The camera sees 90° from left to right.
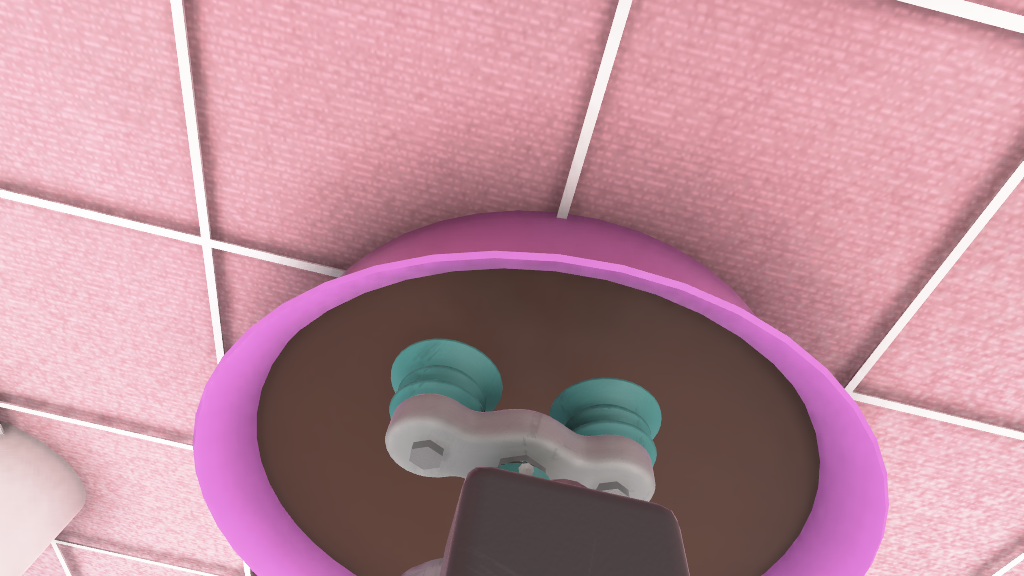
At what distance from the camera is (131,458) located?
0.332 m

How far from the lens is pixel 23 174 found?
0.749 ft

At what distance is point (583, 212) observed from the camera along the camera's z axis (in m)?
0.211

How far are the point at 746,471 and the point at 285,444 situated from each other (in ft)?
0.694

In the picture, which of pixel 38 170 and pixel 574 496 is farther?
pixel 38 170

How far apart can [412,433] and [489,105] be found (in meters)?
0.125

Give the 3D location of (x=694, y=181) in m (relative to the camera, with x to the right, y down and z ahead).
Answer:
(0.071, -0.041, 0.199)

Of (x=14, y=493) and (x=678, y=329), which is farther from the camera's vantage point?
(x=14, y=493)

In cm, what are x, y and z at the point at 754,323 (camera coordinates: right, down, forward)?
(7.3, 1.1, 15.3)

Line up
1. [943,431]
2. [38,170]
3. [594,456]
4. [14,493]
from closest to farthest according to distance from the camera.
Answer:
[594,456], [38,170], [943,431], [14,493]

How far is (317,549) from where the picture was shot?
0.941ft

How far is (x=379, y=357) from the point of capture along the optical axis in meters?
0.209

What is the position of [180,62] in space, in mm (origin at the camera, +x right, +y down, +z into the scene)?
(-122, -83, 188)

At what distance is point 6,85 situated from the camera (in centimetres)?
20.7

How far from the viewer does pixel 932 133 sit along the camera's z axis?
182mm

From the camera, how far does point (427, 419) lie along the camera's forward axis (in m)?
0.124

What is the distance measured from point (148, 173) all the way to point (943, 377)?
36.8 centimetres

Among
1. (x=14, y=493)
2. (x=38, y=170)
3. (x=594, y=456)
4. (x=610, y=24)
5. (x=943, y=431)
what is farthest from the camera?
(x=14, y=493)

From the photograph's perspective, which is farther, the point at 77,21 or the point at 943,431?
the point at 943,431

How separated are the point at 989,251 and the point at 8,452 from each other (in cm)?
52.7

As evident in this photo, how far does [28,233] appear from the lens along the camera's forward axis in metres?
0.245

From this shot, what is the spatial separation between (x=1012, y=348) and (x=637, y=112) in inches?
7.82

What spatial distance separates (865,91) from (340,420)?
244mm
